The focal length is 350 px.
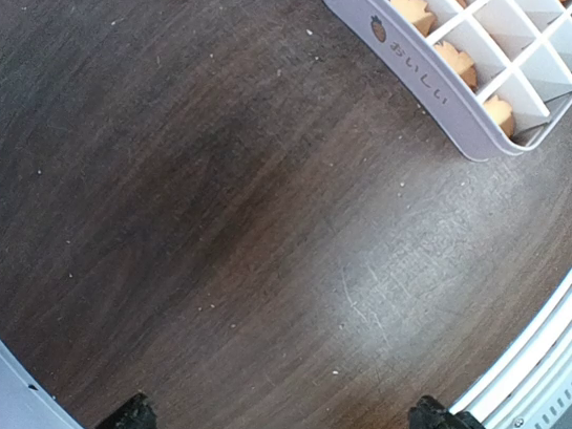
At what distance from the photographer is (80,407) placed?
0.236 meters

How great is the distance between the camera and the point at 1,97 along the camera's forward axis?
0.228 metres

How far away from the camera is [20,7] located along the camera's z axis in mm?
226

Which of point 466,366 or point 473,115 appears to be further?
point 466,366

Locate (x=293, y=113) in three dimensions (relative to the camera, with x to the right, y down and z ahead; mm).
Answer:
(5, -68, 233)

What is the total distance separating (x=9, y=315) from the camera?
0.764ft

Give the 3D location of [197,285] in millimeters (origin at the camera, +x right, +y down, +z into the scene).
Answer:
(-61, 49, 235)

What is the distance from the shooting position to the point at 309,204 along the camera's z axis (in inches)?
9.24

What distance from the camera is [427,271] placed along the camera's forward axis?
0.237 meters

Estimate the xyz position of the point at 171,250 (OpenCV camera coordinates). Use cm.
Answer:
(-7.9, 2.4, 23.4)

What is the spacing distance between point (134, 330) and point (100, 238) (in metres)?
0.073

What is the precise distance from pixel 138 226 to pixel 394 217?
178 millimetres

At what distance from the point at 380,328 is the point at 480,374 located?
105 millimetres

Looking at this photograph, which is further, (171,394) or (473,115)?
(171,394)

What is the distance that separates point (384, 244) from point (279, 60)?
0.147m

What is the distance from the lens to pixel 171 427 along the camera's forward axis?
238 millimetres

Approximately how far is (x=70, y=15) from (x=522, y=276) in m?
0.428

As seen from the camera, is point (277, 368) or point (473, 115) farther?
point (277, 368)

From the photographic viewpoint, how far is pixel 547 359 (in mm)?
241

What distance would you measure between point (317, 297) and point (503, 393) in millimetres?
196

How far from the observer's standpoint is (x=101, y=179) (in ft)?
0.760
